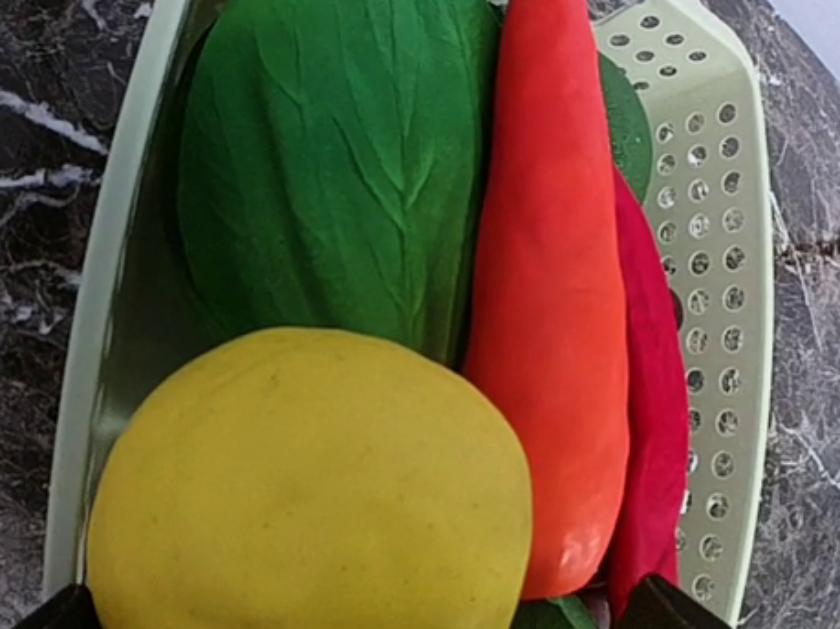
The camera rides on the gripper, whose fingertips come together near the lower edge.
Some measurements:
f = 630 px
In the image from the wrist camera, what shift lines the gripper up on the food at (312,522)?
Answer:
0.7 centimetres left / 2.8 centimetres up
Relative to the gripper, how far over to the left or right is the basket at (689,68)?
Answer:
13.0 centimetres right
Estimate how much forward motion is left before the fingertips draw level with the basket at (689,68).
Answer:
around 16.8 centimetres
